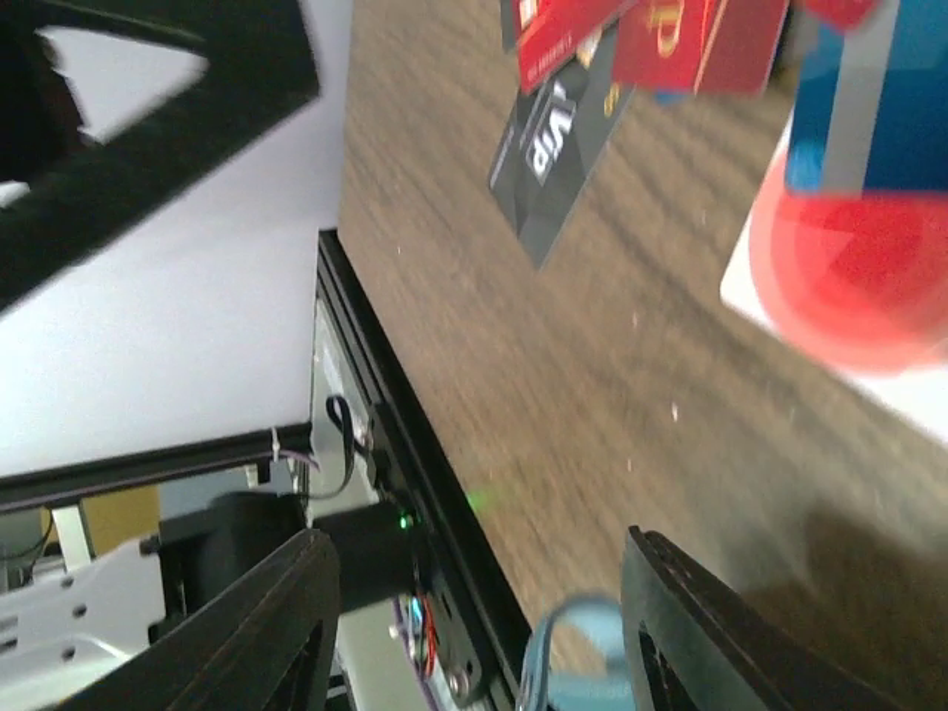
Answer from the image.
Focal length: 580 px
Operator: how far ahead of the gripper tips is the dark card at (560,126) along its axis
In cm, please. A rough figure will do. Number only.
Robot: 14
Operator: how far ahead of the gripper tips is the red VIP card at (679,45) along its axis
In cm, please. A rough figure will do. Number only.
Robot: 9
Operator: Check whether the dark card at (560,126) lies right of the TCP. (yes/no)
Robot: yes
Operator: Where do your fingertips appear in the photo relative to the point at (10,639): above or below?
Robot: above
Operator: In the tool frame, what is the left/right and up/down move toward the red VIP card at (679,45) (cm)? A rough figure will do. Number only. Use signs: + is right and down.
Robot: [5, -8]
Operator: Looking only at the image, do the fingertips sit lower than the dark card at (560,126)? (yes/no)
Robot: yes
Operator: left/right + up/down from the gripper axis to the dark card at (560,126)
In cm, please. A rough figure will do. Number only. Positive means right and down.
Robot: [3, -6]
